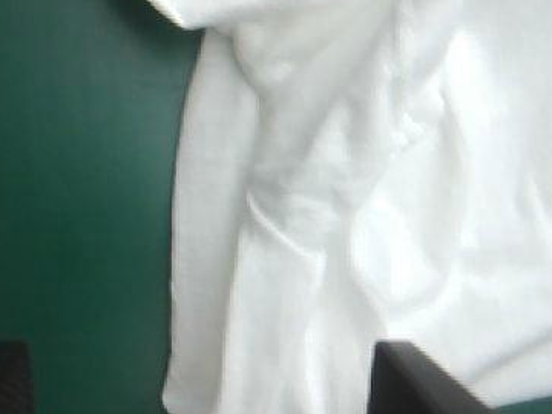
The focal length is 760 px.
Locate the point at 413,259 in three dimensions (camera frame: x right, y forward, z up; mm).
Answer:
(48, 276, -19)

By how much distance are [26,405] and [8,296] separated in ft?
0.489

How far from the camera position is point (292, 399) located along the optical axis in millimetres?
269

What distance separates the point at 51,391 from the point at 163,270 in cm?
5.6

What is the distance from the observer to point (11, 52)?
0.245 meters

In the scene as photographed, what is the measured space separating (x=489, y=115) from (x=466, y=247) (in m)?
0.048

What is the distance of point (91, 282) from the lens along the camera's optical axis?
0.256 m

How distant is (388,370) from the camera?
0.359 ft

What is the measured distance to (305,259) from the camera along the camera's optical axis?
10.25 inches

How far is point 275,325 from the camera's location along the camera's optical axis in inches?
10.40

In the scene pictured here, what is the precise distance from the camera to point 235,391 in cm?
26.2

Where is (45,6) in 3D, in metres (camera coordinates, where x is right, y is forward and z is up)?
(-0.077, 0.247, 0.067)

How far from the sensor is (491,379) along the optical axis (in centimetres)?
28.6

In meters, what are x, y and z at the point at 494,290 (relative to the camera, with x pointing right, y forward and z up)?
(0.078, 0.283, -0.030)

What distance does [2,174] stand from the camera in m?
0.248

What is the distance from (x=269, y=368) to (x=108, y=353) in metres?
0.056

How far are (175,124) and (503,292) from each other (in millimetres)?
132

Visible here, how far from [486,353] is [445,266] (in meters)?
0.035
